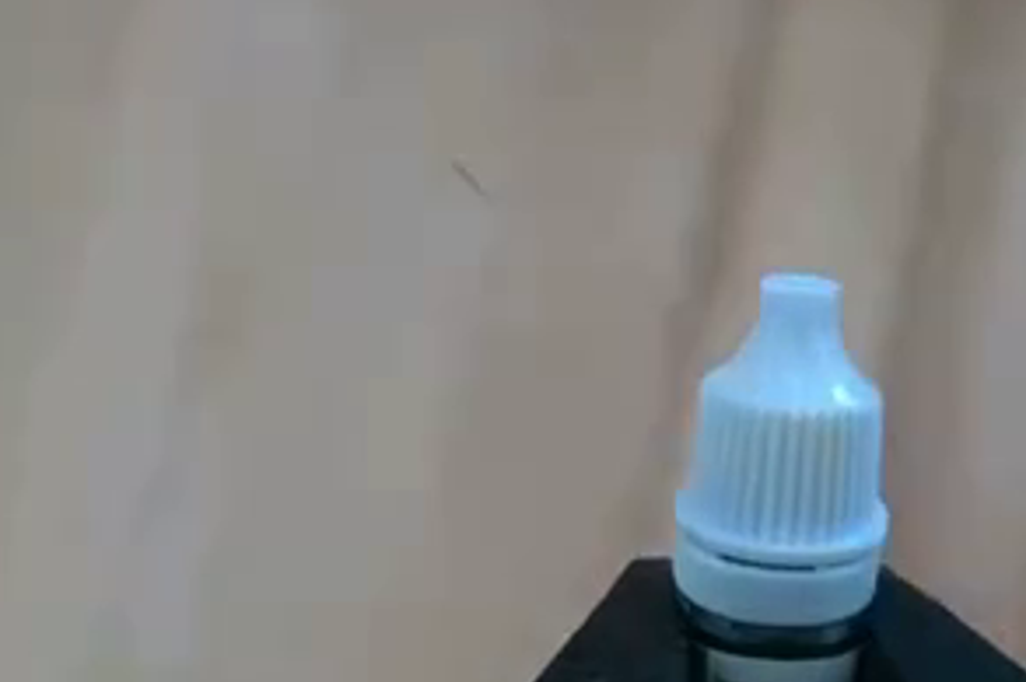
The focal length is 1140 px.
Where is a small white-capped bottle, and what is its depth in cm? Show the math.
Location: (782, 515)
Edge pixels: (673, 569), (872, 580)
Span in the image = sqrt((872 - 673)**2 + (580 - 569)**2) = 199 px
True span ~ 1.6 cm
Distance from the camera = focal length * true span / span in the image = 1140 * 1.6 / 199 = 9.2 cm
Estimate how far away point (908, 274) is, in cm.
26.9
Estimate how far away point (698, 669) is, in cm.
8.8
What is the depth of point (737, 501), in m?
0.088
